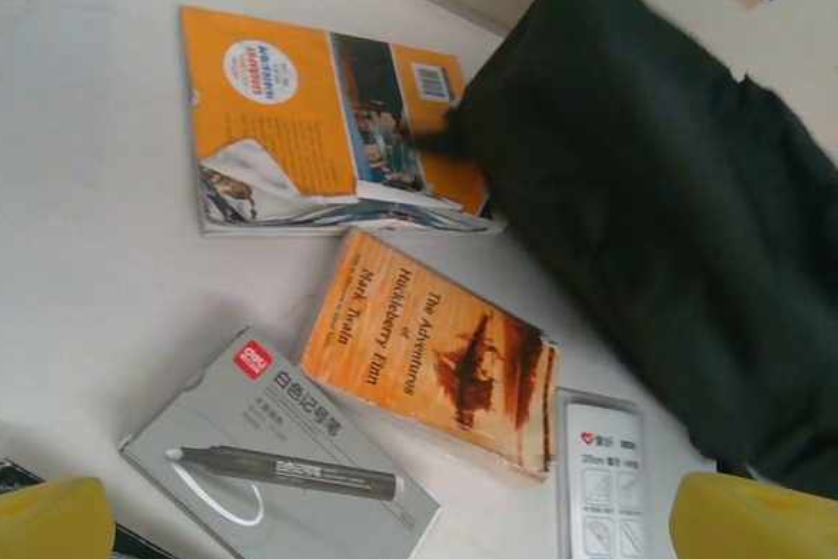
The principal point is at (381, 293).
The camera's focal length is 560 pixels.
> Estimate the camera-relative 3D coordinates of the orange book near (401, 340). Units: inches. Axes: x right, y down, z forward.
[0.5, 1.1, 13.5]
